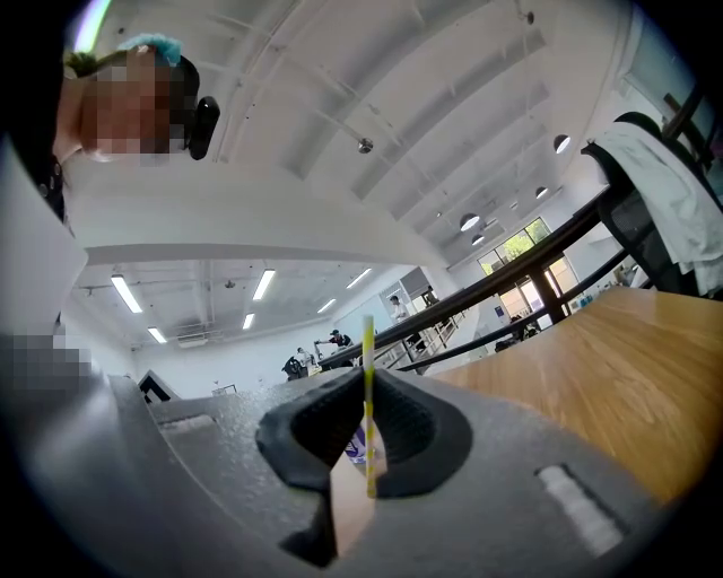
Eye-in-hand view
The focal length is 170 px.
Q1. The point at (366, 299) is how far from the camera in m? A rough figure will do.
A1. approximately 5.9 meters

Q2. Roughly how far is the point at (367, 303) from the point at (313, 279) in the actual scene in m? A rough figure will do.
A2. approximately 2.0 meters

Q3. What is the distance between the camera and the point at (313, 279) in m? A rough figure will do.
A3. approximately 5.2 meters

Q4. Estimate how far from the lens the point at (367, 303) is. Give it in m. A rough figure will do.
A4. approximately 5.8 meters

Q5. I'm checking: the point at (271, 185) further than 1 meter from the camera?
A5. yes

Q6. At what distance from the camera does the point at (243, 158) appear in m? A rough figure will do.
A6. approximately 1.8 meters

